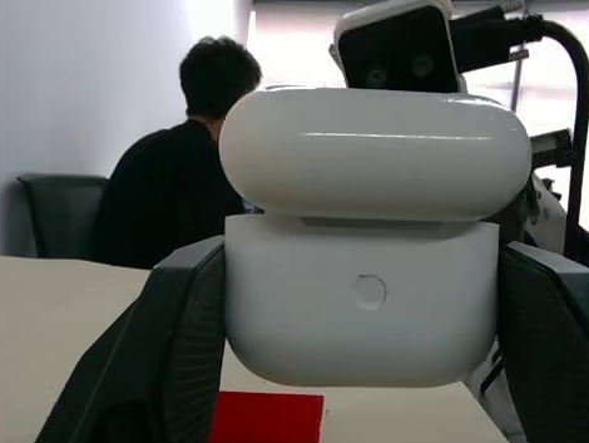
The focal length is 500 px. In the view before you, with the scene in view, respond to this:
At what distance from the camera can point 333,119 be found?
3.14 inches

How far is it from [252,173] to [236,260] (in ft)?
0.059

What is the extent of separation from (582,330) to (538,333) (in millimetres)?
11

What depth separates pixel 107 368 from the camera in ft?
0.207

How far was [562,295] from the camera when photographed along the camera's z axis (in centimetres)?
6.8

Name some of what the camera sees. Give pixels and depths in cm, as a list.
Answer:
- white case (364, 247): 8.8 cm

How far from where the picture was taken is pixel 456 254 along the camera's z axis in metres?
0.085

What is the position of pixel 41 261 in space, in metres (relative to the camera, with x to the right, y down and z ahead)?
(-0.389, 0.062, 0.784)

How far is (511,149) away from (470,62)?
122 mm

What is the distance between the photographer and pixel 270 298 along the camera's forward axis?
0.088 m

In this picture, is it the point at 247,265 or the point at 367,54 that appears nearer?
the point at 247,265

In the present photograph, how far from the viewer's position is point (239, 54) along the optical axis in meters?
1.048

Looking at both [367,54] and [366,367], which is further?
[367,54]

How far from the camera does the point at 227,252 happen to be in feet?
0.304

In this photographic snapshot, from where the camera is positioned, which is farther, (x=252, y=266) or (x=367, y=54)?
(x=367, y=54)

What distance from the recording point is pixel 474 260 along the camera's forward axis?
0.278 feet

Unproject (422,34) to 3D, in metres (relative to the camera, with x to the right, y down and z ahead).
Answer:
(0.046, -0.067, 0.175)

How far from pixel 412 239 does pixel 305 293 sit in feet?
0.070
